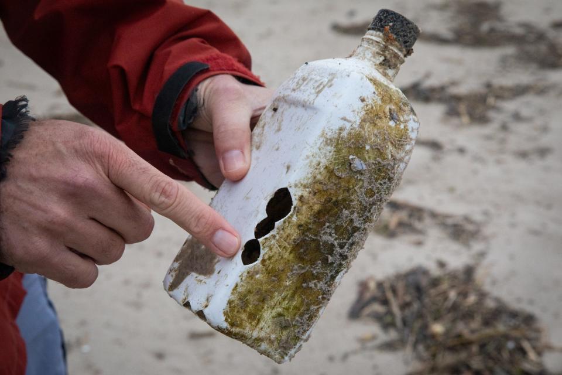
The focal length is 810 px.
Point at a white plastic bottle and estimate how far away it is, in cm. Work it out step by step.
Pixel: (304, 194)
Edges: (228, 334), (404, 18)
Size in the image = √((404 - 228)² + (334 - 18)²) = 362 px
Physical size ≈ 21.3 cm
Distance from the camera = focal length × physical size / size in the image = 810 × 21.3 / 362 = 47.7 cm
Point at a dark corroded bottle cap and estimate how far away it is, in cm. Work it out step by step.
Pixel: (396, 27)
Edges: (374, 16), (417, 38)
Size in the image = √((417 - 374)² + (38 - 16)²) = 48 px
Physical size ≈ 3.0 cm
Distance from the camera = focal length × physical size / size in the image = 810 × 3.0 / 48 = 50.6 cm
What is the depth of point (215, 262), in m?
0.485
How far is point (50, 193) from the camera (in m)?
0.446
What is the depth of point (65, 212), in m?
0.451
